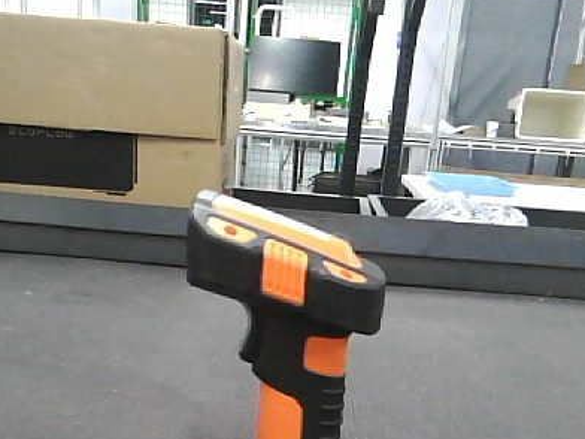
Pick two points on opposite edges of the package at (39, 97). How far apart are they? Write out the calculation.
Real span ≈ 21.5 cm
Edge pixels: (32, 192), (46, 16)
Span in pixels = √((46 - 32)² + (192 - 16)²) = 177 px
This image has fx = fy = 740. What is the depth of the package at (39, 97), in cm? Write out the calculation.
Distance = focal length × real span / span in pixels = 740 × 21.5 / 177 = 89.9 cm
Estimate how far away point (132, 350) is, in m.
0.65
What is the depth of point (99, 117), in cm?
92.9
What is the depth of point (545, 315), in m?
0.84
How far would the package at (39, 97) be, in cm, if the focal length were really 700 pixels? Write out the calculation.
Distance = focal length × real span / span in pixels = 700 × 21.5 / 177 = 85.0 cm
